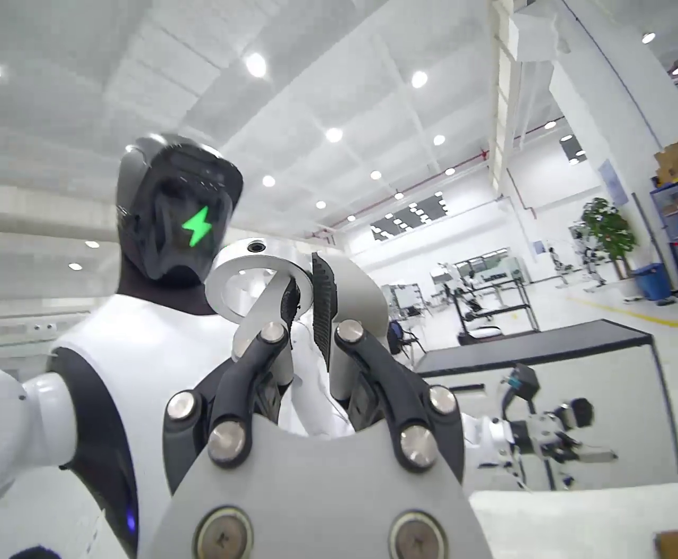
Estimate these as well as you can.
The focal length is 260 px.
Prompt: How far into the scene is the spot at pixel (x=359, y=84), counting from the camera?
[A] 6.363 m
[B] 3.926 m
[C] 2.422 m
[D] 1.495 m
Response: B

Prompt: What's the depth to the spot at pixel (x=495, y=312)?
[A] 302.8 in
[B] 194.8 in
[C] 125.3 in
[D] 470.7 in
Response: B

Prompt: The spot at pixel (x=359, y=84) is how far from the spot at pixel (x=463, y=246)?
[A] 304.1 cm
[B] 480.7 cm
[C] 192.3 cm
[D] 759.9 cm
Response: B

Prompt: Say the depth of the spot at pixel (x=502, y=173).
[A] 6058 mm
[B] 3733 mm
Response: A

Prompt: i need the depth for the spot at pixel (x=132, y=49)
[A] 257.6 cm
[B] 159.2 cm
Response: A

